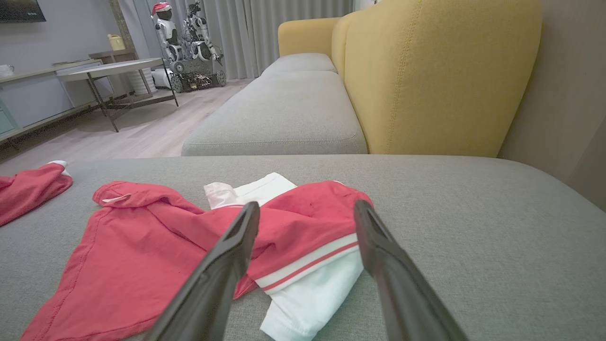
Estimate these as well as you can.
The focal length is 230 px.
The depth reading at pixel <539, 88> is forty-seven centimetres.
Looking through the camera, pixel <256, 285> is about twenty-three centimetres away.
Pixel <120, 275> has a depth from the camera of twenty-five centimetres.
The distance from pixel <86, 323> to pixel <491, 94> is seventy-five centimetres.
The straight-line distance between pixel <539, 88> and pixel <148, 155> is one hundred seventy-six centimetres.
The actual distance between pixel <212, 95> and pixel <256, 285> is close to two hundred ninety-seven centimetres.
